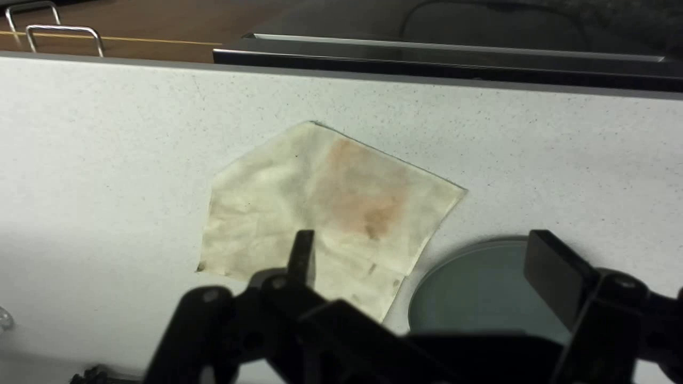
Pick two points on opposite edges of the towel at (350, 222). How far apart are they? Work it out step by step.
Real size ~ 28.8 cm
Opposite edges: (212, 185), (427, 243)
Apparent size = sqrt((427 - 212)**2 + (243 - 185)**2) = 223 px
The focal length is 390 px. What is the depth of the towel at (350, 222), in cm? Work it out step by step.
Distance from the camera = focal length * real size / apparent size = 390 * 28.8 / 223 = 50.4 cm
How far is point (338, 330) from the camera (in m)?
0.09
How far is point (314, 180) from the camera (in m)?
0.48
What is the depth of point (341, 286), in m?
0.57
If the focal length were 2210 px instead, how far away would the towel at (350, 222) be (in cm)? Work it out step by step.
Distance from the camera = focal length * real size / apparent size = 2210 * 28.8 / 223 = 285.4 cm
